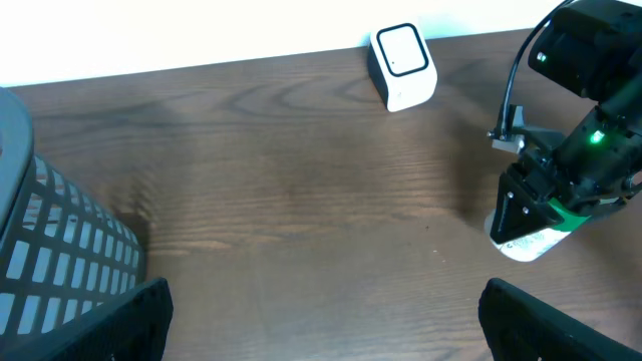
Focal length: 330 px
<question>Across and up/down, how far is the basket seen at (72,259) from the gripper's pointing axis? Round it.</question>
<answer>9 inches to the left, 5 inches down.</answer>
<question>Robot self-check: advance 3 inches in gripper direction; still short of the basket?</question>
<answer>Yes.</answer>
